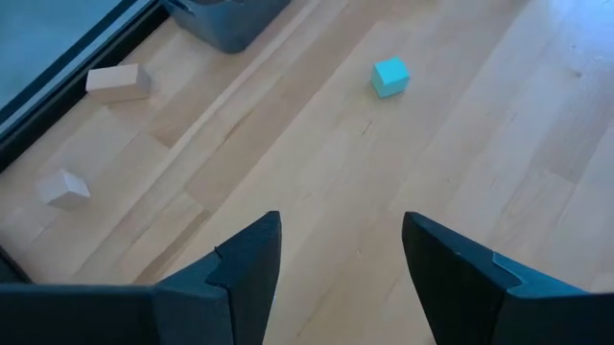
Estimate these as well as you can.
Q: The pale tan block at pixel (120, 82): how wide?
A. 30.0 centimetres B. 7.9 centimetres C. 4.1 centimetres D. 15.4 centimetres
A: C. 4.1 centimetres
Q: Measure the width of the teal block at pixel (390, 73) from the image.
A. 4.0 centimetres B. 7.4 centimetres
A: A. 4.0 centimetres
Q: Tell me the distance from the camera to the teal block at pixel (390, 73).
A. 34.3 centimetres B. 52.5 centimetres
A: A. 34.3 centimetres
